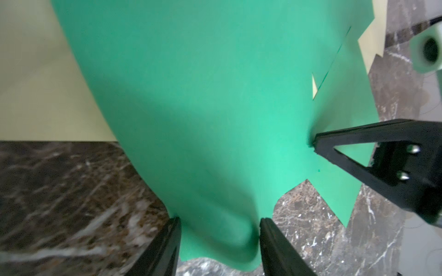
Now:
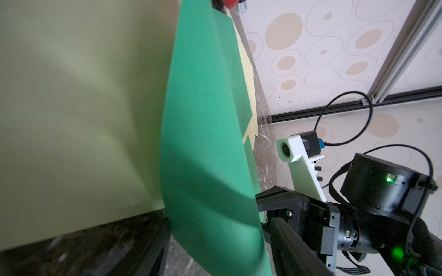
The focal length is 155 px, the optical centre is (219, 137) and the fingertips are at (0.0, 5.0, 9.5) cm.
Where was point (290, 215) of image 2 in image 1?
[414, 151]
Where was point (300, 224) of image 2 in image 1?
[434, 164]
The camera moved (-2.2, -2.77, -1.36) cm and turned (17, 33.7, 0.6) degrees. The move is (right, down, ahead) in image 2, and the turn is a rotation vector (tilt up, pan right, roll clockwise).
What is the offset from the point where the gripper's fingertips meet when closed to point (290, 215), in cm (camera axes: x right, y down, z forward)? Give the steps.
Same point in image 1: (414, 151)
Lens distortion: small, but non-square pixels can throw off triangulation
Depth ≈ 17.6 cm
Right of the camera ≈ 8.1 cm
Down from the camera ≈ 8.3 cm
Offset = (right, down, depth) − fingertips = (8.1, 8.3, 17.6) − (0.0, 5.0, 9.5) = (8.1, 3.3, 8.1) cm
Would closing now pinch that exact spot? no
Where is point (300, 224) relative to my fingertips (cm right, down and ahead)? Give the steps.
Same point in image 1: (434, 164)
Lens distortion: small, but non-square pixels can throw off triangulation
Depth ≈ 17.3 cm
Right of the camera ≈ 9.1 cm
Down from the camera ≈ 9.1 cm
Offset = (right, down, depth) − fingertips = (9.1, 9.1, 17.3) − (0.0, 5.0, 9.5) = (9.1, 4.1, 7.8) cm
Would closing now pinch that exact spot? no
